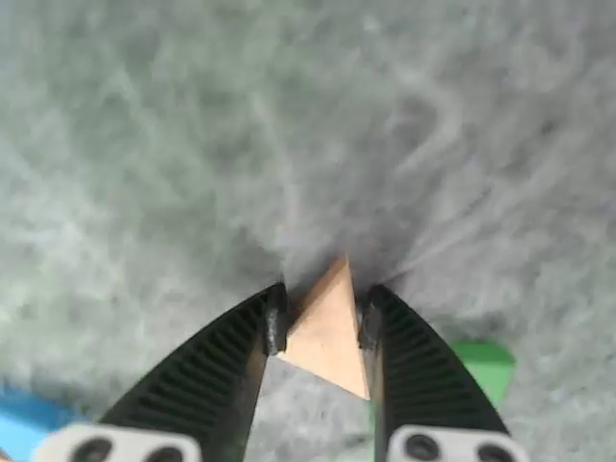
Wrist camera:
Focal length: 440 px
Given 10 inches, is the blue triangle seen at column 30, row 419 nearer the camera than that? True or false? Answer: true
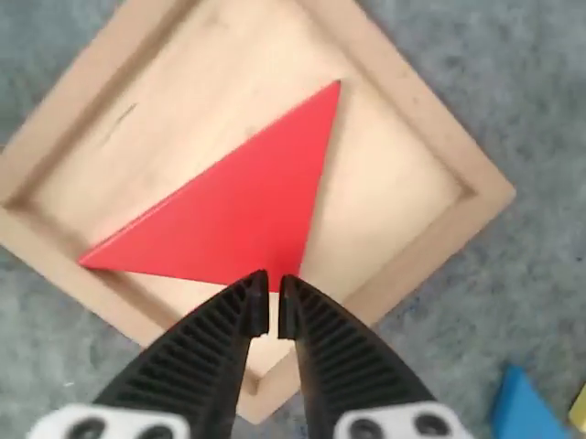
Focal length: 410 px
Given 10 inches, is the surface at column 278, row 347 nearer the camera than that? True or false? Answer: true
